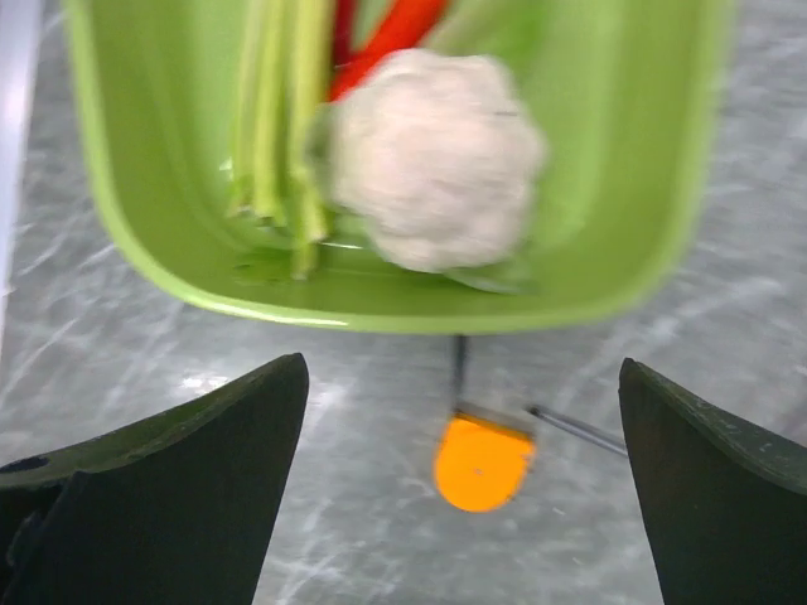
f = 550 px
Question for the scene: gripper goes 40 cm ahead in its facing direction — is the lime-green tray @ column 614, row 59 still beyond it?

No

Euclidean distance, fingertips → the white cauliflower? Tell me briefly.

My estimate: 12.1 cm.

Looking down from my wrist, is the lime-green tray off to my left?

No

